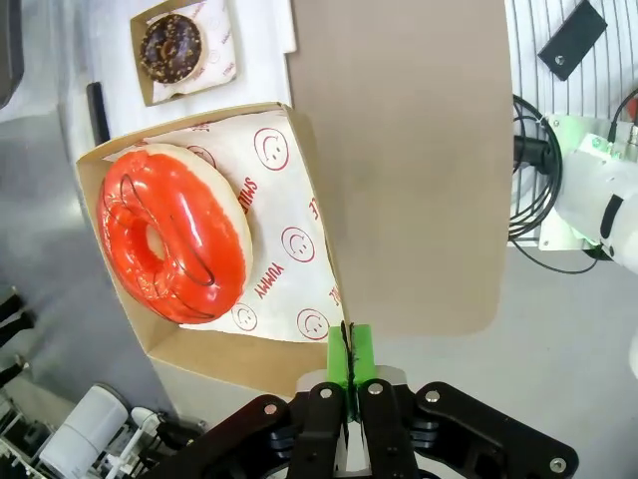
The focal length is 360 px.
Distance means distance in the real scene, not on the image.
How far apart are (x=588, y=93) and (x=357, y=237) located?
46.3 centimetres

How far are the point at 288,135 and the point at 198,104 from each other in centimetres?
35.6

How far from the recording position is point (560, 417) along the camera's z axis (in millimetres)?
1490

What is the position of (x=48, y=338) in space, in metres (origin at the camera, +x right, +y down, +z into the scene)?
(-2.335, 0.820, 2.445)

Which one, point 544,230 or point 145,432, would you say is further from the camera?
point 145,432

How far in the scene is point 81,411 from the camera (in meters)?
2.17

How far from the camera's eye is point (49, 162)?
64.34 inches

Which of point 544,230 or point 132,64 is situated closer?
point 132,64

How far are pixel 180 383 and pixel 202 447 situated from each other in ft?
7.86

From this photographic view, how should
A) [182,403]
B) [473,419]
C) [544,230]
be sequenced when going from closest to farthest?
[473,419], [544,230], [182,403]

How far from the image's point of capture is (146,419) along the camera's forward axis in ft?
7.81

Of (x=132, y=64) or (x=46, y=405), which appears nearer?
(x=132, y=64)

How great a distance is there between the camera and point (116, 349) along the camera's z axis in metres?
2.19

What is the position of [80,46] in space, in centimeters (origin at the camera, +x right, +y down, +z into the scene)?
(-37.0, -30.8, 41.6)

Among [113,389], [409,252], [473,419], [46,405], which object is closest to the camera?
[473,419]

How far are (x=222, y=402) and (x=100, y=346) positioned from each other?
1.02 metres

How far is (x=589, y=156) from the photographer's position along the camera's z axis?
0.43 metres

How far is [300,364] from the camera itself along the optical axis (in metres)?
0.19

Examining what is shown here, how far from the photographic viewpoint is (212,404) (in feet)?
7.07

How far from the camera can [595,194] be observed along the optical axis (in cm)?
39.2

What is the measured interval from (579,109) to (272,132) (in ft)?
1.89

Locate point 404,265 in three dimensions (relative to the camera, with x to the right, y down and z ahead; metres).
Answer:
(0.119, 0.030, 0.487)

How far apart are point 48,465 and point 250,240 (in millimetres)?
2941
